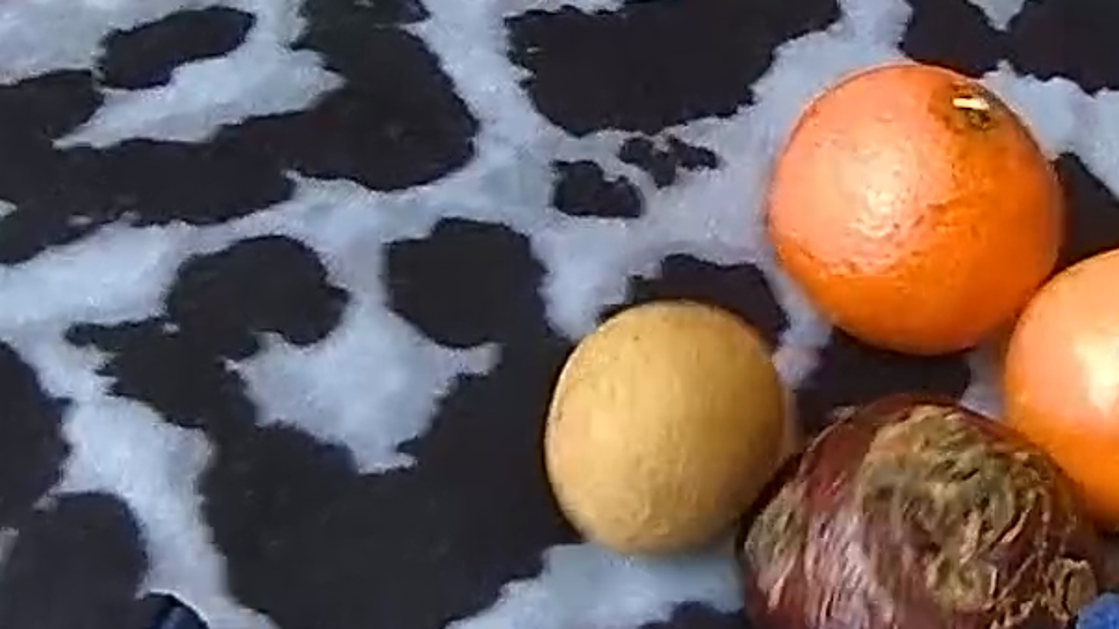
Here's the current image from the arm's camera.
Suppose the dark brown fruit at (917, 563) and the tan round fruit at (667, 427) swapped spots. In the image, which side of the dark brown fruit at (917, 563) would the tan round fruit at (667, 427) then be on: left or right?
right
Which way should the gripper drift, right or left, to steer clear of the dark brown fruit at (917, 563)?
left
